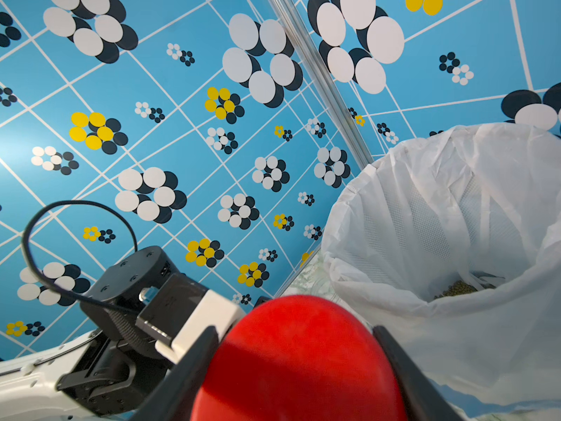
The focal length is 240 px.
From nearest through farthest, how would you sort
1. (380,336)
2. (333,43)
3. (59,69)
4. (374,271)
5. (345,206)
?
(380,336), (345,206), (374,271), (59,69), (333,43)

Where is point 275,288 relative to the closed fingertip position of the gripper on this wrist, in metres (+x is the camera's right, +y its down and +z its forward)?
(-0.017, 0.185, 0.663)

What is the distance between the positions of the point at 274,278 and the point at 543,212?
24.52 inches

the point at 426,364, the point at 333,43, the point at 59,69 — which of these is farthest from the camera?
the point at 333,43

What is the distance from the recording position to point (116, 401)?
0.22m

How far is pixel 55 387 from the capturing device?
227 millimetres

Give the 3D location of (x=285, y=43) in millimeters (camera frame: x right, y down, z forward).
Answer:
(15, -423, 630)

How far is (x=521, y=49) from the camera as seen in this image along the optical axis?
0.35 m

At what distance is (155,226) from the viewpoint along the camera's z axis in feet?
1.92

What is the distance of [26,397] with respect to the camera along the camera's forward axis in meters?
0.24

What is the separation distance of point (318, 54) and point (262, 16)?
0.17m

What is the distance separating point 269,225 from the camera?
0.71 meters

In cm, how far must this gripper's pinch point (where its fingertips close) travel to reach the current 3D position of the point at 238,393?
2.8

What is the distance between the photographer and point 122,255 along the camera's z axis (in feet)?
1.86

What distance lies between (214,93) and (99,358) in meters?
0.53

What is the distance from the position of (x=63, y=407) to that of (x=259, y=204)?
512 mm

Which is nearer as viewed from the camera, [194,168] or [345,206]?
[345,206]

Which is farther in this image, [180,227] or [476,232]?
[180,227]

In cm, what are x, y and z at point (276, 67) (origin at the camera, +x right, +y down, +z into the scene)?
(-1.0, -36.1, 63.1)

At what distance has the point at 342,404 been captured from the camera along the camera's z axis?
68mm

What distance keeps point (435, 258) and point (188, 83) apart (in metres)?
0.62

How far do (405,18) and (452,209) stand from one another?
36.3 centimetres

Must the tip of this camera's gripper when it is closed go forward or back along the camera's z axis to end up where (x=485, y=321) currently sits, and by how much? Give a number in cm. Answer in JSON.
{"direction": "forward", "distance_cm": 6.5}

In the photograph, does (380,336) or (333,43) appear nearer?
(380,336)

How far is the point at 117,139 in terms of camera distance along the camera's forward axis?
52.3cm

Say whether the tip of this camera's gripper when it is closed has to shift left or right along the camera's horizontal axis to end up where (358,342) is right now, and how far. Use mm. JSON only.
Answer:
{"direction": "right", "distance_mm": 22}

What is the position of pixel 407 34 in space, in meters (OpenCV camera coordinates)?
(0.255, -0.330, 0.458)
